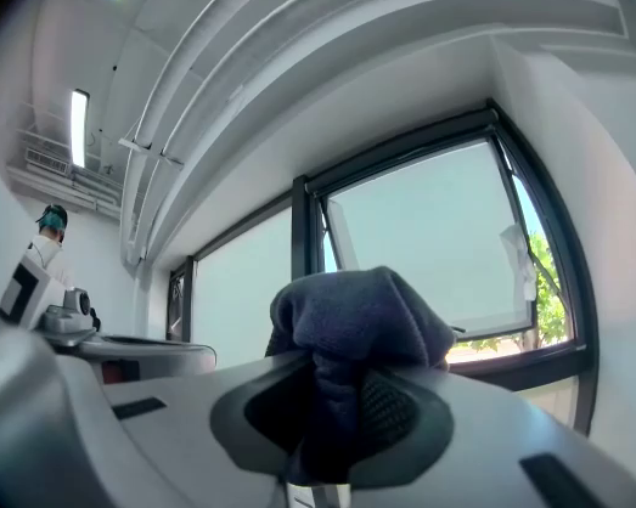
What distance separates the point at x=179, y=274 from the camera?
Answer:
205.0 centimeters
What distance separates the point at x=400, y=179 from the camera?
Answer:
71.4 centimeters
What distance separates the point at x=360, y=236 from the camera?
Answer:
83.3 centimeters
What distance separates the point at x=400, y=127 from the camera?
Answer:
60.9 centimeters
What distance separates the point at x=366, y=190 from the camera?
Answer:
80.4 centimeters
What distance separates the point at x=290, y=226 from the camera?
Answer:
103.3 centimeters
